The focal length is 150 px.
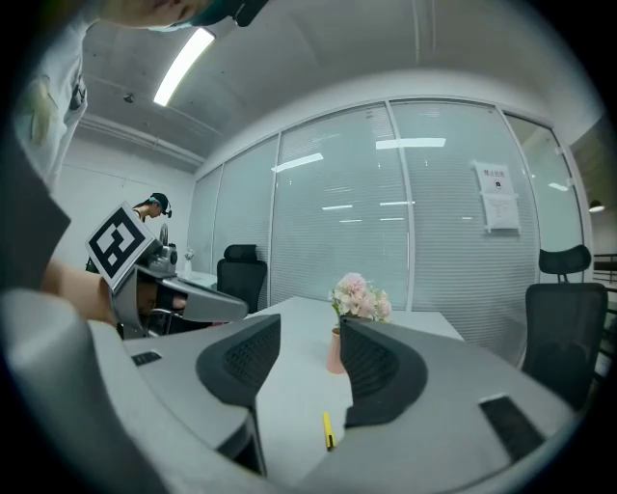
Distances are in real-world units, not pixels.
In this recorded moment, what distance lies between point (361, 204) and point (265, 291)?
1123mm

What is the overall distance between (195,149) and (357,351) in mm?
3868

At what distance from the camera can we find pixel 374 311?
0.28 m

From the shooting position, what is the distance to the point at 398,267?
0.81 meters

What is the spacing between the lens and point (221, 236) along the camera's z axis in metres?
1.79

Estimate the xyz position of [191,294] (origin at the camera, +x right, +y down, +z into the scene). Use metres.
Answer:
(-0.115, 0.050, 0.116)

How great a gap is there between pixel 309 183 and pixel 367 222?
588 millimetres

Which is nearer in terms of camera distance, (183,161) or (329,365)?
(329,365)

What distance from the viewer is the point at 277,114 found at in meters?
1.52

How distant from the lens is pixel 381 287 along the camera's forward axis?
850 mm

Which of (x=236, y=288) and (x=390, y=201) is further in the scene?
(x=236, y=288)

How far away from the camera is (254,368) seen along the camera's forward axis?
0.07m

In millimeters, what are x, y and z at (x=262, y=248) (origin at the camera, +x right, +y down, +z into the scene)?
(-445, 42, 1383)

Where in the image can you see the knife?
[328,431]

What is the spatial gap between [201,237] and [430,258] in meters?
2.87

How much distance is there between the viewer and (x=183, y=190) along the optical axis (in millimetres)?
2472

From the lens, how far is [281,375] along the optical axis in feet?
1.07

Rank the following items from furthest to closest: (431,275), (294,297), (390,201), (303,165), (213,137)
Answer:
(213,137), (303,165), (294,297), (390,201), (431,275)
